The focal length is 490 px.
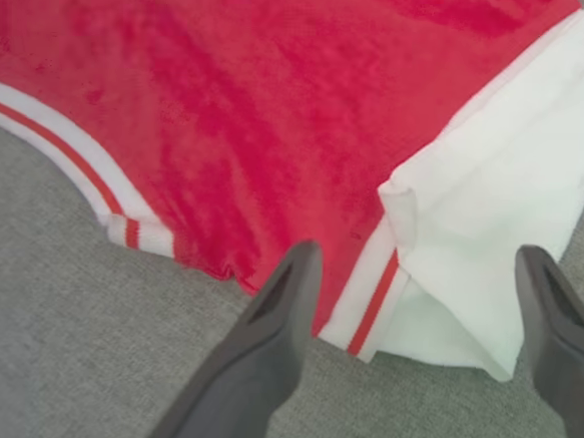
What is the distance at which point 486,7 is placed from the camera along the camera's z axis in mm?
186

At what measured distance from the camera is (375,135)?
18.1 centimetres

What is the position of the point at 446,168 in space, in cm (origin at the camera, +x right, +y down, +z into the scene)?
(4.9, -1.6, 15.5)

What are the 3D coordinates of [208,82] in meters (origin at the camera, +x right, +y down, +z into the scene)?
(-0.031, -0.052, 0.199)

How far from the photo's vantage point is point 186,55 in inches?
8.05

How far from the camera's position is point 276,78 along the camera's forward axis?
0.638ft

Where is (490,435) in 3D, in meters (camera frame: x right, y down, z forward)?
(0.060, 0.066, 0.148)

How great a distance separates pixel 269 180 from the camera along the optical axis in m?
0.183

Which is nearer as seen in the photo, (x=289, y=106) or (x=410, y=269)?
(x=410, y=269)

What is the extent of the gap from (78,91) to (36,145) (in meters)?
0.025

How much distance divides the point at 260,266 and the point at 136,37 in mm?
109

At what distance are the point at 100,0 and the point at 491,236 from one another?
18.2cm

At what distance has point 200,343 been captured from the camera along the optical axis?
174 mm

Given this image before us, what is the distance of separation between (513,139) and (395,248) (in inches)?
2.20

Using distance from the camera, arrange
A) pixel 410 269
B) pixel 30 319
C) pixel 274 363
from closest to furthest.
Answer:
pixel 274 363 → pixel 410 269 → pixel 30 319

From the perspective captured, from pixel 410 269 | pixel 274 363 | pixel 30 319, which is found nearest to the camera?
pixel 274 363

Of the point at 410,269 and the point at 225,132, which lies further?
the point at 225,132

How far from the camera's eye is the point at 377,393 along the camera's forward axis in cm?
15.8

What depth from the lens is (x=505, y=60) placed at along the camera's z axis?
0.180 meters

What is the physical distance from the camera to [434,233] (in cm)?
15.3

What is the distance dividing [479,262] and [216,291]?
0.087 metres

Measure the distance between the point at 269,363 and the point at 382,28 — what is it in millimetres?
152

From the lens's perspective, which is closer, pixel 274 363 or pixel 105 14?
pixel 274 363
